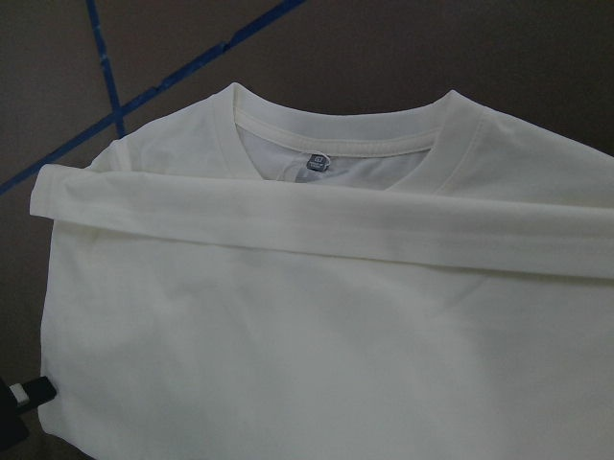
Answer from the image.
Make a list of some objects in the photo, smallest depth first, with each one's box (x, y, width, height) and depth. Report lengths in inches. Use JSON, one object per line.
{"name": "white t-shirt", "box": [31, 82, 583, 378], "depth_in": 11.3}
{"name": "blue tape", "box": [87, 0, 39, 138], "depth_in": 16.3}

